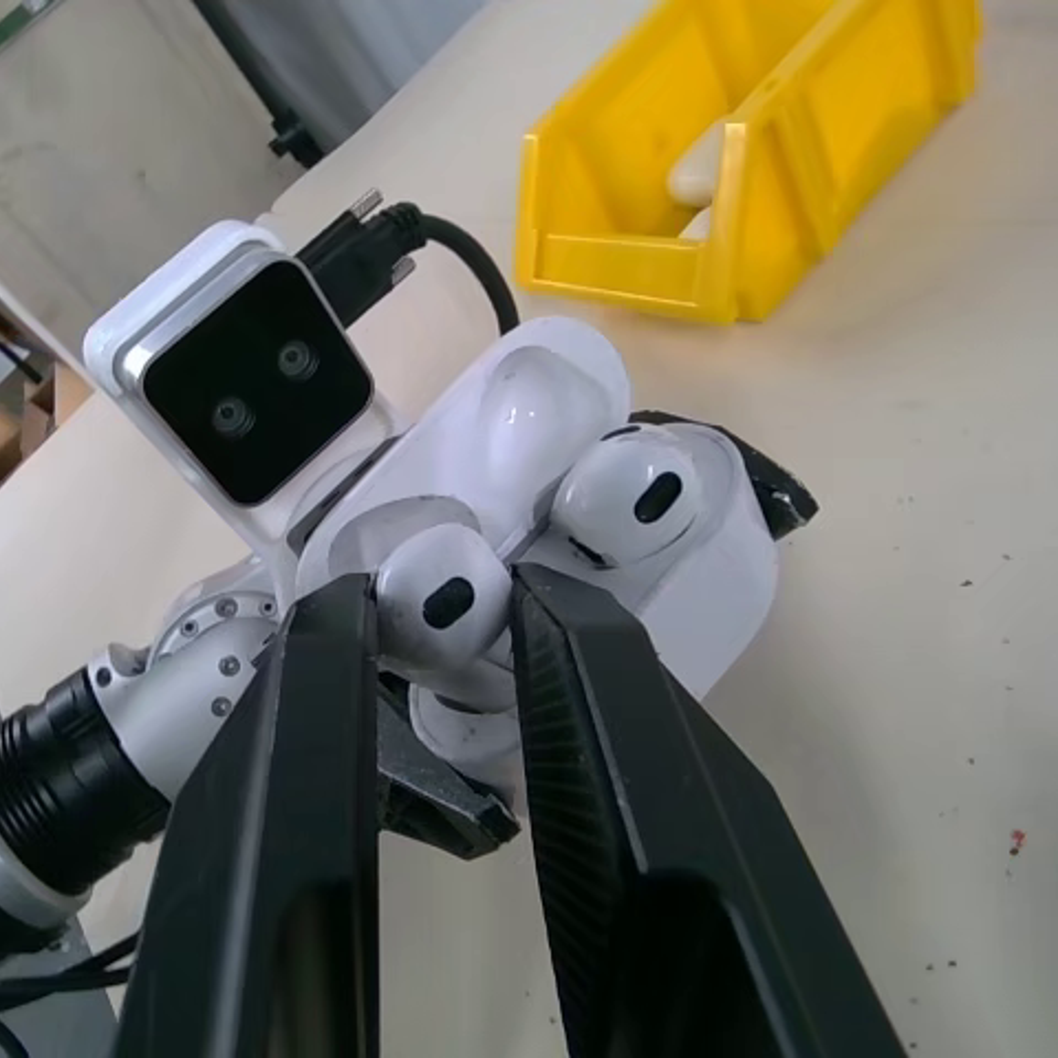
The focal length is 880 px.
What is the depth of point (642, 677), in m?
0.07
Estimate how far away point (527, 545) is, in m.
0.12
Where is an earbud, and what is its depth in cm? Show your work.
Position in the image: (437, 602)
Opposite edges: (444, 525), (444, 668)
Size in pixels = 668 - 525 = 143 px
Real size: about 1.7 cm
Distance = focal length * real size / size in pixels = 880 * 1.7 / 143 = 10.5 cm
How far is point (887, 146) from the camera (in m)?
0.32
